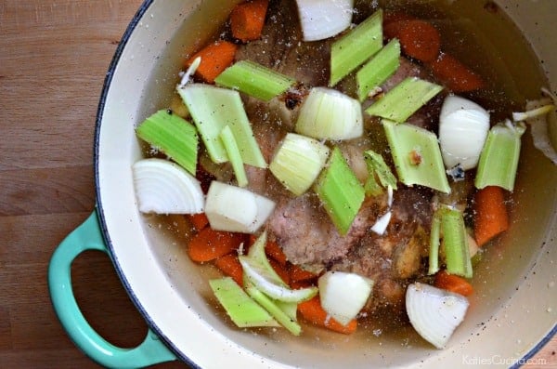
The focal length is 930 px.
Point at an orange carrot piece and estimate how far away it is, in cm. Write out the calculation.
Position in the image: (489, 214)
Opposite edges: (485, 243), (493, 186)
Size in pixels = sqrt((493 - 485)**2 + (243 - 186)**2) = 58 px
True size ~ 3.8 cm
Distance = focal length * true size / size in pixels = 930 * 3.8 / 58 = 60.9 cm
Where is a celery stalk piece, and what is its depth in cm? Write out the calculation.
Position in the image: (221, 116)
Opposite edges: (189, 84), (260, 167)
Size in pixels = sqrt((260 - 189)**2 + (167 - 84)**2) = 109 px
True size ~ 6.9 cm
Distance = focal length * true size / size in pixels = 930 * 6.9 / 109 = 58.9 cm
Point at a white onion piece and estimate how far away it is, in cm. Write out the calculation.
Position in the image: (462, 132)
Opposite edges: (462, 98), (462, 168)
Size in pixels = 168 - 98 = 70 px
True size ~ 4.6 cm
Distance = focal length * true size / size in pixels = 930 * 4.6 / 70 = 61.1 cm
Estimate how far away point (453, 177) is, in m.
0.604
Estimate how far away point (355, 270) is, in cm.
60.1
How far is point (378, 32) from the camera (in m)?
0.594
